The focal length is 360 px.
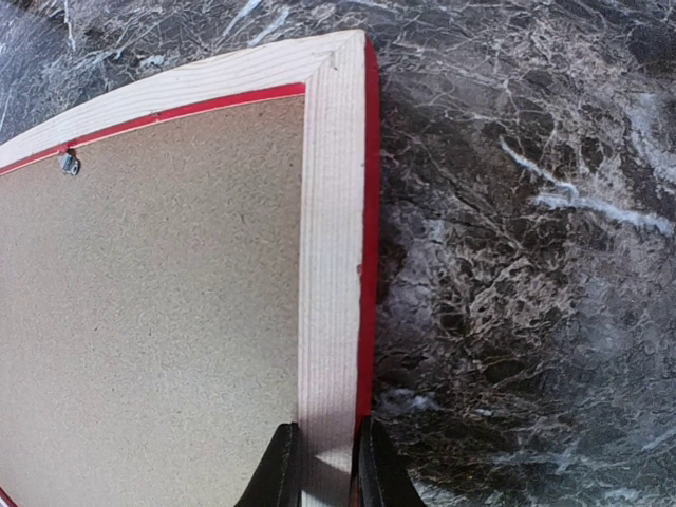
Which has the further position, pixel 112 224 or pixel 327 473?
pixel 112 224

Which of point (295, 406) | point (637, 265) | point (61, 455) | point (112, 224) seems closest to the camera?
point (637, 265)

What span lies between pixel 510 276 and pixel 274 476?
77 mm

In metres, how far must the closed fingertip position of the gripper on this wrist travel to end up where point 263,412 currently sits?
0.027

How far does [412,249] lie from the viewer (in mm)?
99

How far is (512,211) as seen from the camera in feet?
0.294

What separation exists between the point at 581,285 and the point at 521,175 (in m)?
0.035

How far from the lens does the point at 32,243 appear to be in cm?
14.9

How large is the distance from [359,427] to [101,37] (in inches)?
8.68

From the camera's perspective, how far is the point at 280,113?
0.347 feet

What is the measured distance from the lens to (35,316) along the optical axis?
14.9cm

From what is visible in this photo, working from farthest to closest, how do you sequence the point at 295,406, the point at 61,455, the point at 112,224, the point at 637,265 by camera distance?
1. the point at 61,455
2. the point at 112,224
3. the point at 295,406
4. the point at 637,265

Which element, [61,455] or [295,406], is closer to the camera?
[295,406]

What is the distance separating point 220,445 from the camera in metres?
0.116

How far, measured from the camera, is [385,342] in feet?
0.333

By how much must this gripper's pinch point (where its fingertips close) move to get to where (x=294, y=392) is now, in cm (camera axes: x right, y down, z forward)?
(-1.1, -0.9, 1.4)

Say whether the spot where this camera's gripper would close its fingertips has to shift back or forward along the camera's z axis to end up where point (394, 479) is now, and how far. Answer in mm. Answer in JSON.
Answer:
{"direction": "back", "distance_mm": 29}

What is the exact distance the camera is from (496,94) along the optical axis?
0.090m

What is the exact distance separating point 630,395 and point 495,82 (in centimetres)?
10.2

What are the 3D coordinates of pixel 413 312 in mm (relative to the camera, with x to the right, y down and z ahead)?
(24, 16, 99)

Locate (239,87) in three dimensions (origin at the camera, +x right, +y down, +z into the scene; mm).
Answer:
(-28, -51, 101)

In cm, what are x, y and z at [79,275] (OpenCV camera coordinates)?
(-11.1, 0.9, 13.6)

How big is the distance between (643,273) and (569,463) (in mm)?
62

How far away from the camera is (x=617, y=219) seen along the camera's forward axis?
7.9 centimetres

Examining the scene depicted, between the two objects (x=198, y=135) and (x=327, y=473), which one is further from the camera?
(x=198, y=135)

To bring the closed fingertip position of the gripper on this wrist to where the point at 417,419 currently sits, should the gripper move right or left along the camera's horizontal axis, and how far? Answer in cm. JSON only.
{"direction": "right", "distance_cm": 2.6}

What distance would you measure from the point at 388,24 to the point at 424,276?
0.263 ft
